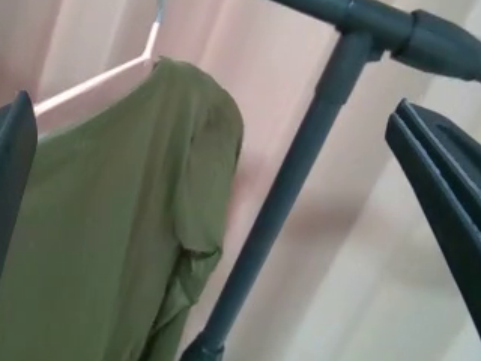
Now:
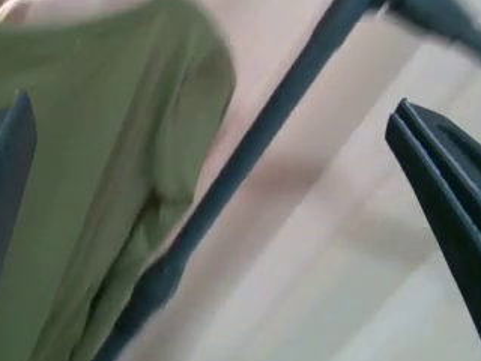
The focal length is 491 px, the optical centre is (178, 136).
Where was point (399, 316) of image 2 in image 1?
[469, 354]
